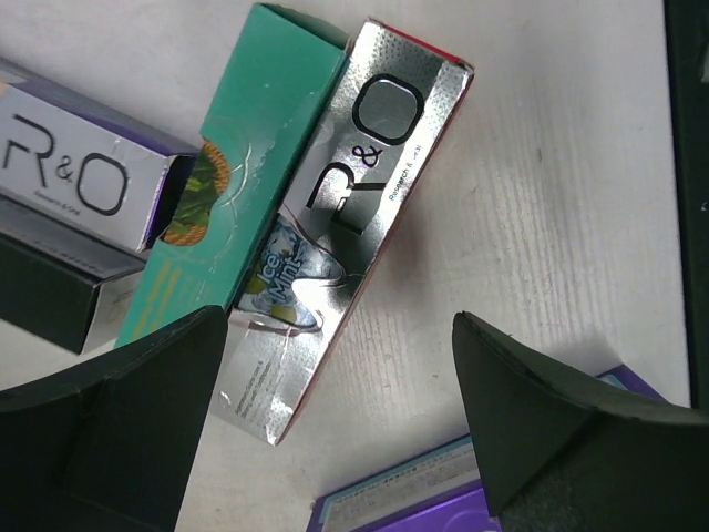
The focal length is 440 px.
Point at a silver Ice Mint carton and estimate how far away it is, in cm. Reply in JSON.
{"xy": [394, 100], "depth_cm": 16.5}
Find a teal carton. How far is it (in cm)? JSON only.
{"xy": [281, 72], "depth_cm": 16.4}
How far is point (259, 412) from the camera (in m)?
0.203
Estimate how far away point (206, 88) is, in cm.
21.6
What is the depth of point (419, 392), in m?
0.233
